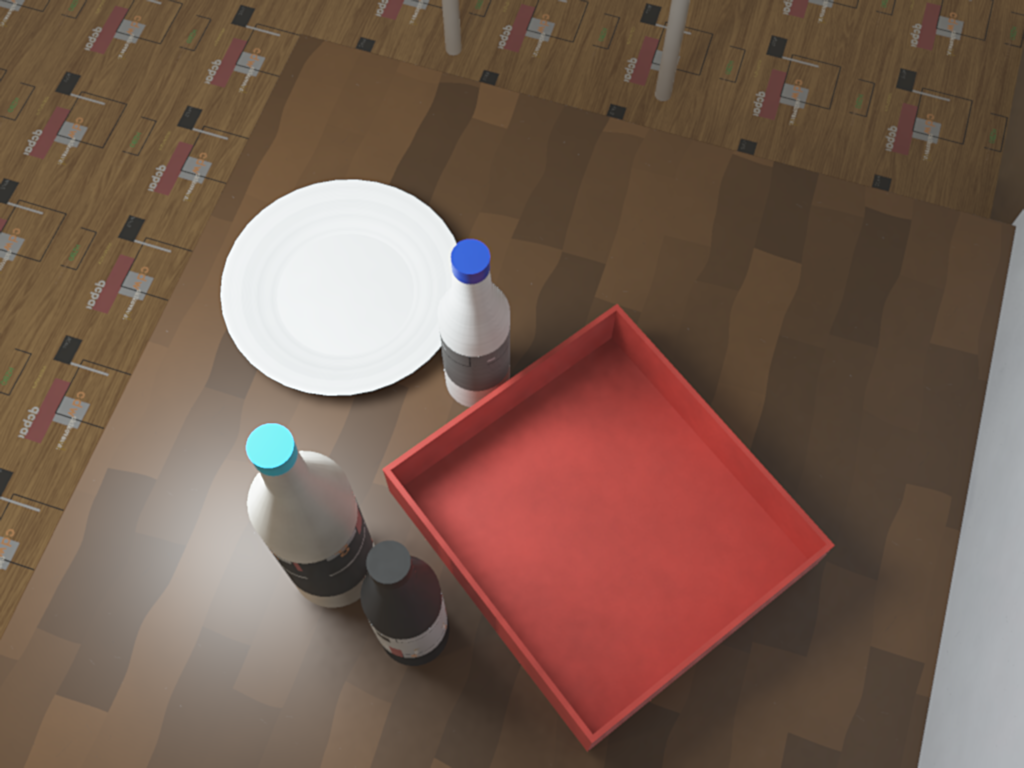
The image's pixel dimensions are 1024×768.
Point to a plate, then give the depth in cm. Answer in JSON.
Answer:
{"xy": [338, 287], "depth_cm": 113.3}

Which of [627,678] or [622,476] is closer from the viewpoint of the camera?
[627,678]

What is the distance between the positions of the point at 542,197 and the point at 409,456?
326mm

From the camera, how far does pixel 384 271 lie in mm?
1140

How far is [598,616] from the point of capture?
1.008m

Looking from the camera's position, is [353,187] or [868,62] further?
[868,62]

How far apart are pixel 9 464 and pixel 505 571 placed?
1.068 meters

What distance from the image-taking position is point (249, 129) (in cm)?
201.8

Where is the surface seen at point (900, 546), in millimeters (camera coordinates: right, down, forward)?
(343, 143, 1036)

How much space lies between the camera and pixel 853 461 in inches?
42.02

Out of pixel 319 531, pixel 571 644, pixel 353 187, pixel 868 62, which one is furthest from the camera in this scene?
pixel 868 62

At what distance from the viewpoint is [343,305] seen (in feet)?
3.691

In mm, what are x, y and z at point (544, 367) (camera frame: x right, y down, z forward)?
(29, -15, 1053)

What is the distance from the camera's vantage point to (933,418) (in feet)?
3.556

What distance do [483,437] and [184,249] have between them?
102.9cm

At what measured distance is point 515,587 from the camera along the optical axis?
101.8 centimetres

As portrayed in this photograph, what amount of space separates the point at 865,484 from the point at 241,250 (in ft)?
2.043

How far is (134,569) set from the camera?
102.7 centimetres
